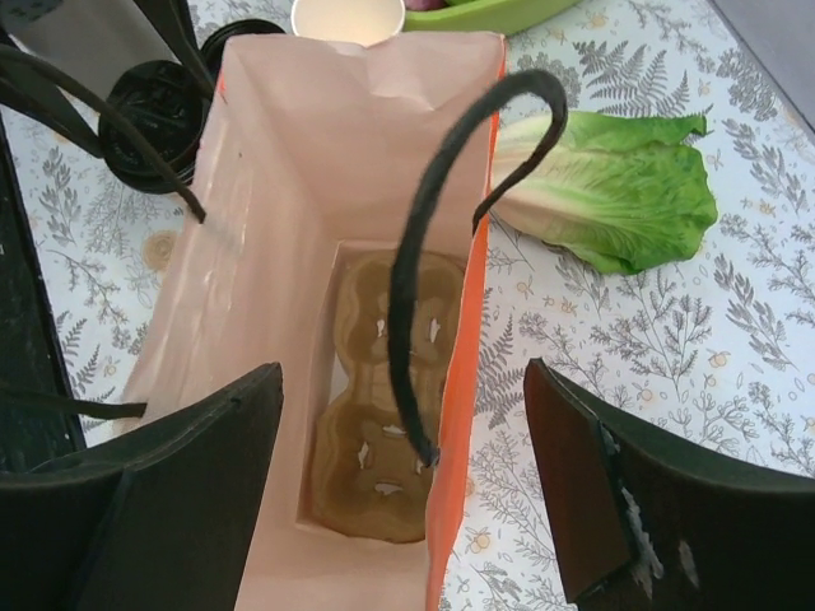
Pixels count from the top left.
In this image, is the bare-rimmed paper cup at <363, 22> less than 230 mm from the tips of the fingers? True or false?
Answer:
False.
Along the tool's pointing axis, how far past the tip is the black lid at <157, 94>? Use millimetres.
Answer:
About 228 mm.
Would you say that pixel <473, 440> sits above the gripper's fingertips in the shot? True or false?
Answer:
False.
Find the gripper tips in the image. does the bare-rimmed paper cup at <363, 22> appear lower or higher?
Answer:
Higher.
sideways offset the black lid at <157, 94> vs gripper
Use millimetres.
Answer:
160 mm to the left.
